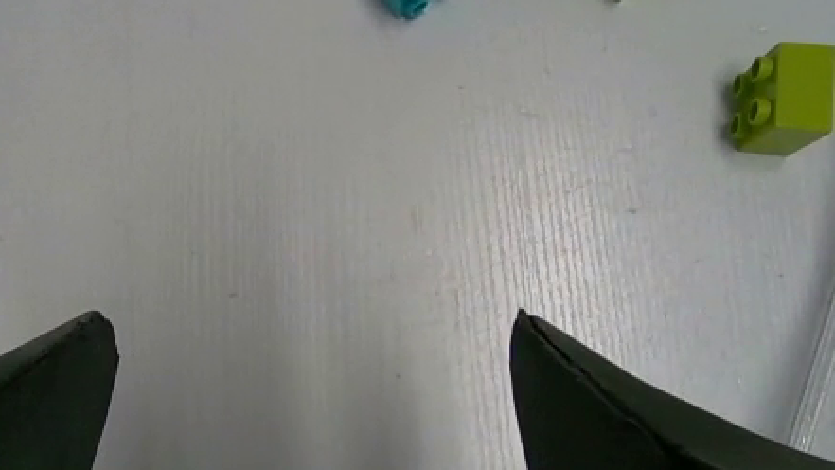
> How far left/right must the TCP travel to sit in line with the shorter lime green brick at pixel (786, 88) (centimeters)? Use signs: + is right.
16.0
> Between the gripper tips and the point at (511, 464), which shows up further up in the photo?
the gripper tips
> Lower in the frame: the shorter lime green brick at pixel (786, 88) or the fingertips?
the fingertips
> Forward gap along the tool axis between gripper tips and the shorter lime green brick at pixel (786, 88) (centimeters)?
12.5
